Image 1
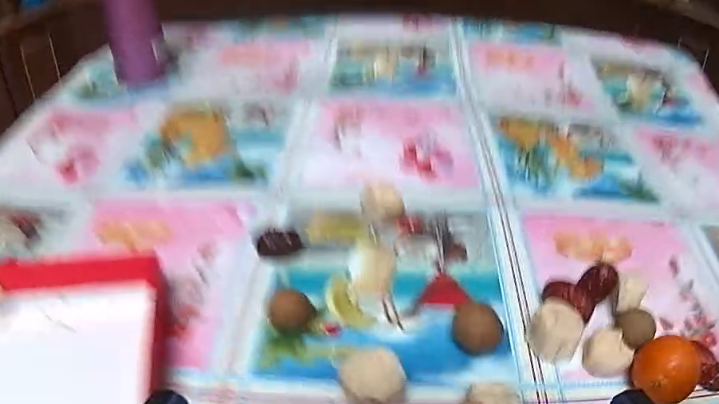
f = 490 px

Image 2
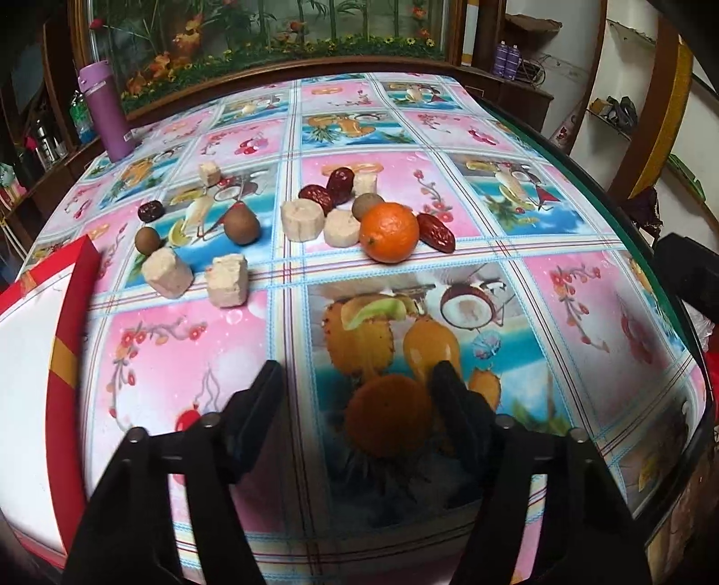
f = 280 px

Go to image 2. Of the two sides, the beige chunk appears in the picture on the left.
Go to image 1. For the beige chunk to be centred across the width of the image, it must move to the left.
